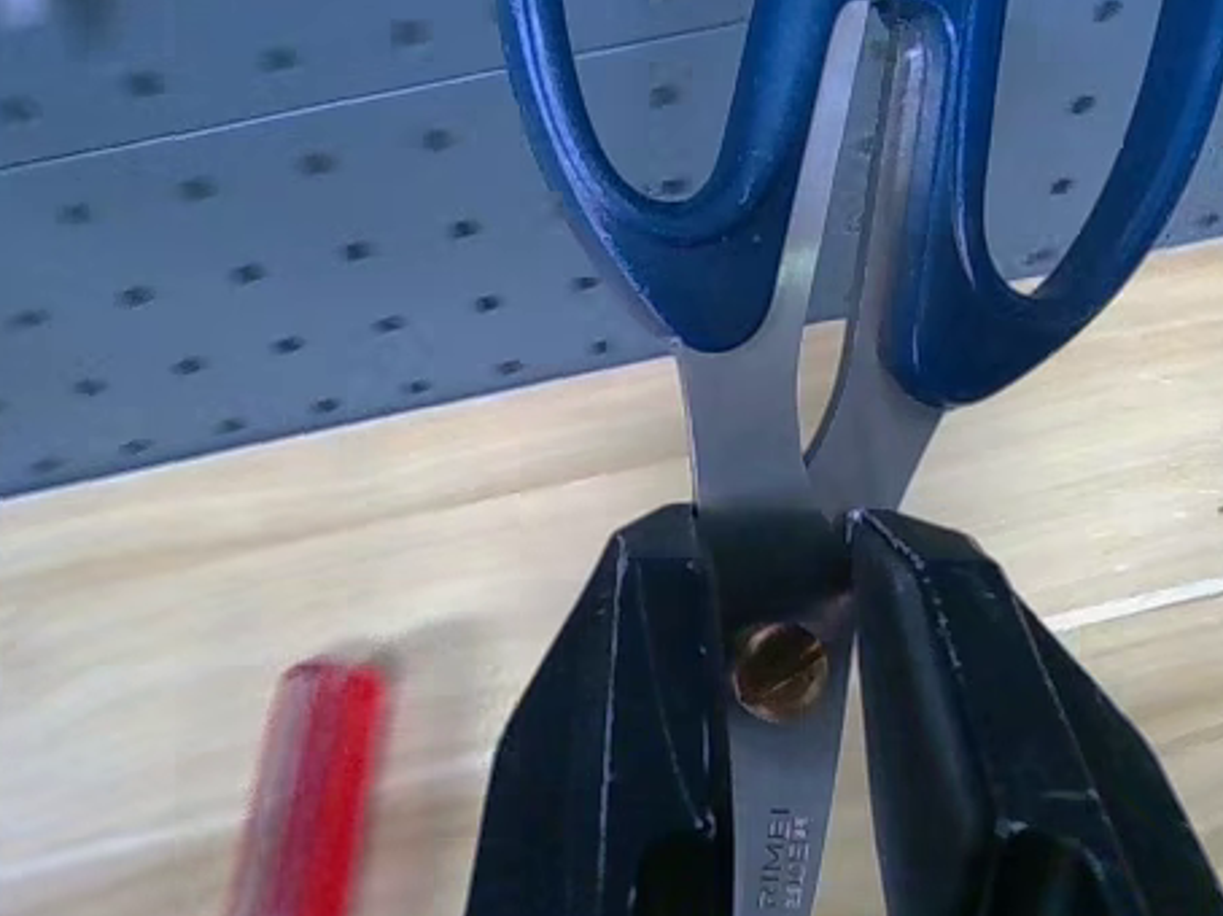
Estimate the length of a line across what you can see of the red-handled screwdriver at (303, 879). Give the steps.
True size ≈ 2.4 cm
Opposite edges: (236, 866), (355, 890)
Size in the image = √((355 − 236)² + (890 − 866)²) = 121 px
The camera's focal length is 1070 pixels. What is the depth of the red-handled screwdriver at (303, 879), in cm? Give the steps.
Depth = focal length × true size / size in the image = 1070 × 2.4 / 121 = 21.2 cm
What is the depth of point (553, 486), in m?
0.255
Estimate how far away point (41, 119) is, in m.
0.205
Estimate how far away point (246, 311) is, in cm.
25.1
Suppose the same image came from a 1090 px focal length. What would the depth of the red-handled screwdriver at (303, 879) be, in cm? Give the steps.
Depth = focal length × true size / size in the image = 1090 × 2.4 / 121 = 21.6 cm
